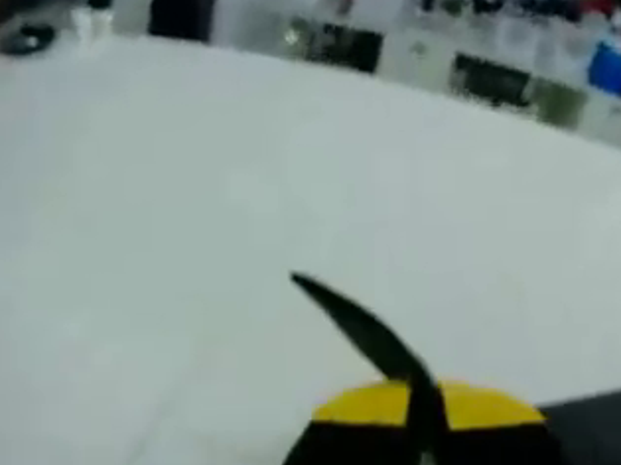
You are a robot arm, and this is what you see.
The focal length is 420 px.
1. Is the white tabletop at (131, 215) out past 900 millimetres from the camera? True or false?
False
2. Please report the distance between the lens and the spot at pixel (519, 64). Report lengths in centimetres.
194.5 centimetres
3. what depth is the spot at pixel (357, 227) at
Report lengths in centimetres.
40.4 centimetres
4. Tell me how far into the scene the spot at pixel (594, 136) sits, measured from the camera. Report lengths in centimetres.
189.4 centimetres
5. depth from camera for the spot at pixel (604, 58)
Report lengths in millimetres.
1801 millimetres
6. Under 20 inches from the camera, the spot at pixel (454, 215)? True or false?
True
